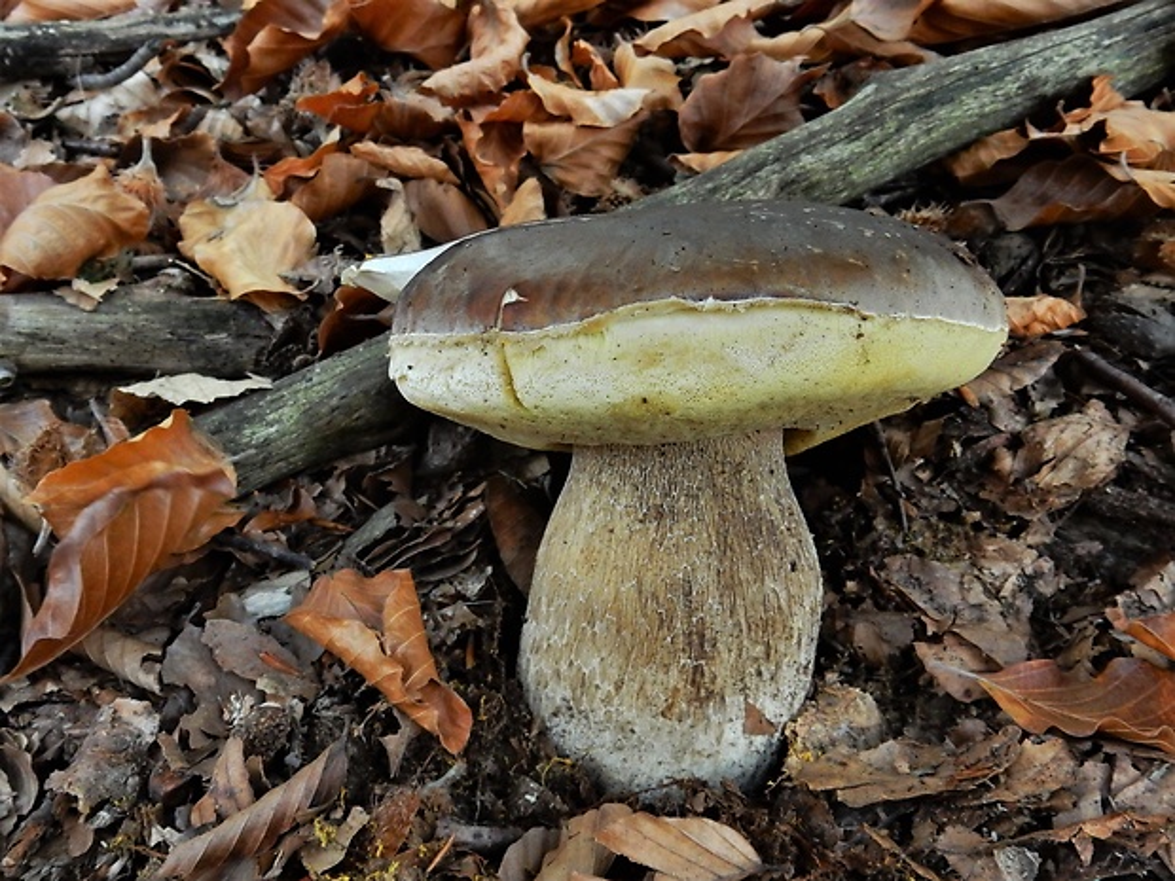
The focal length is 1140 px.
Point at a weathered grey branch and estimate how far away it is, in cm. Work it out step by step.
Pixel: (311, 417)
Endpoints: (224, 449), (393, 385)
Apparent size = √((393 - 224)² + (449 - 385)²) = 181 px
Real size ≈ 5.7 cm
Depth = focal length × real size / apparent size = 1140 × 5.7 / 181 = 35.9 cm
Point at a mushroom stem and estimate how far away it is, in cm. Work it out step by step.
Pixel: (671, 612)
Endpoints: (641, 787), (705, 442)
Apparent size = √((705 - 641)² + (787 - 442)²) = 351 px
Real size ≈ 9.5 cm
Depth = focal length × real size / apparent size = 1140 × 9.5 / 351 = 30.9 cm
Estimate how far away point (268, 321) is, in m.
0.38
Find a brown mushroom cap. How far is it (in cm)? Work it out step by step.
Pixel: (692, 326)
Endpoints: (397, 338), (999, 309)
Apparent size = √((999 - 397)² + (338 - 309)²) = 603 px
Real size ≈ 13.0 cm
Depth = focal length × real size / apparent size = 1140 × 13.0 / 603 = 24.6 cm
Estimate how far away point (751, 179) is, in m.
0.37
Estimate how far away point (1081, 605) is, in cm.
34.6
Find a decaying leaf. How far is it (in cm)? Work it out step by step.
Pixel: (904, 768)
Endpoints: (795, 779), (1016, 755)
Apparent size = √((1016 - 795)² + (779 - 755)²) = 222 px
Real size ≈ 5.8 cm
Depth = focal length × real size / apparent size = 1140 × 5.8 / 222 = 29.8 cm
